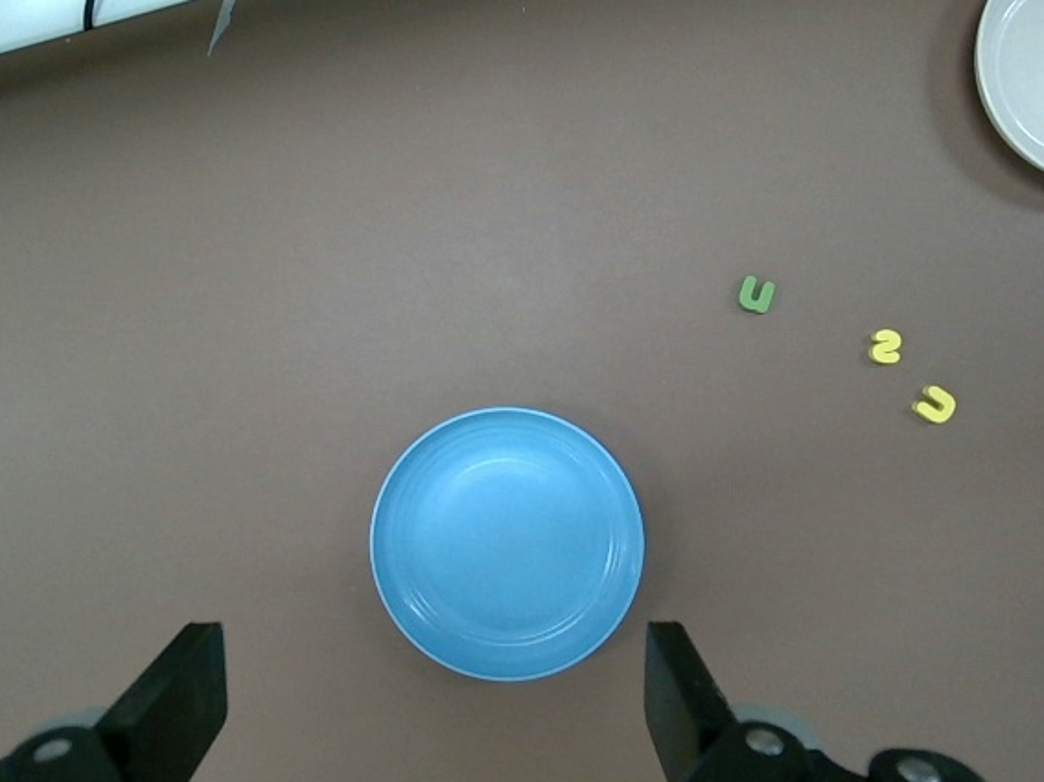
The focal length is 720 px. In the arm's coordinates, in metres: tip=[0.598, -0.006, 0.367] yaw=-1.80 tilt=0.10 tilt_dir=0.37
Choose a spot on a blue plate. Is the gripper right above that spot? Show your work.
Blue plate: pixel (507, 534)
Where the gripper would land: (497, 445)
Error right in the image ≈ 0.006 m
Error up in the image ≈ -0.066 m
Image right, in the arm's axes = (cos(yaw), sin(yaw)) = (cos(-1.80), sin(-1.80)) = (-0.227, -0.974)
Image up, in the arm's axes = (-sin(yaw), cos(yaw)) = (0.974, -0.227)
Move = error right × image right + error up × image up = 0.006 × (-0.227, -0.974) + (-0.066) × (0.974, -0.227) = (-0.066, 0.009) m
Target = tip + move = (0.598, -0.006) + (-0.066, 0.009) = (0.532, 0.003) m
Distance to move = √((-0.066)² + 0.009²) = 0.067 m
Lined up (within 0.02 m)? 0.067 ≥ 0.02, so no
